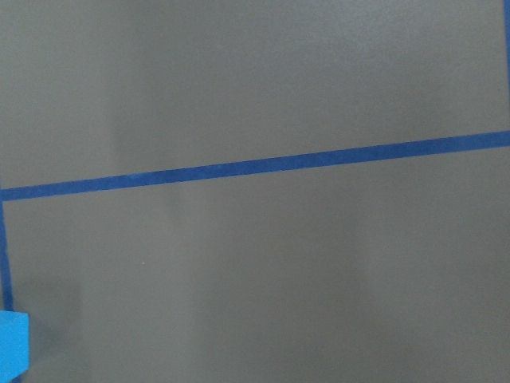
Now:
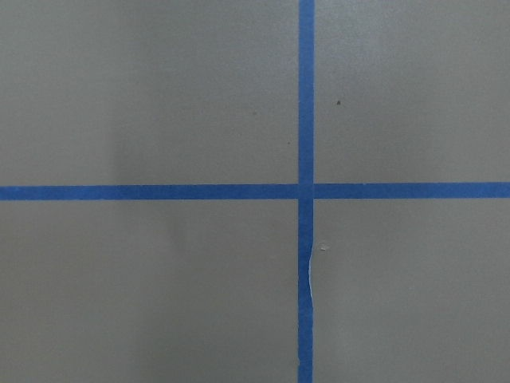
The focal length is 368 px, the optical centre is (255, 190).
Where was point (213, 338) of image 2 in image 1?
[428, 295]
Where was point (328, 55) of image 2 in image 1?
out of view
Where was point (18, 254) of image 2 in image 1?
[223, 229]
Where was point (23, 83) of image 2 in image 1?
[215, 65]
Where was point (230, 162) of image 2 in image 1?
[433, 117]
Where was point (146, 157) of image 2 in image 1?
[344, 122]
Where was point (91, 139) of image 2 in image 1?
[287, 111]
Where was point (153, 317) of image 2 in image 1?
[363, 278]
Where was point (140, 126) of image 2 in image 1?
[336, 92]
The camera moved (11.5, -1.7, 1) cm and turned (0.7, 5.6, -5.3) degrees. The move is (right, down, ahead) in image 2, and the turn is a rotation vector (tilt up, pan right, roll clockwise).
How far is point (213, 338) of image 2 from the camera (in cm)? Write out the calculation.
In image 1: (428, 295)
Lens distortion: small
Corrected for the turn = (428, 295) rotated by (-0.7, -5.6, 5.3) degrees = (376, 309)
Shift in x = 376 − 213 = 163 px
Pixels from centre = 376 − 255 = 121 px
Depth = (focal length × move right − pixels from centre × move ahead) ÷ shift = (368 × 11.5 − 121 × 1) ÷ 163 = (4232 − 121) ÷ 163 = 4111 ÷ 163 = 25.2 cm
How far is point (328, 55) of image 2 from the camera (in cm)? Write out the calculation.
In image 1: out of view, so can't triangulate
Depth ≈ 24.1 cm
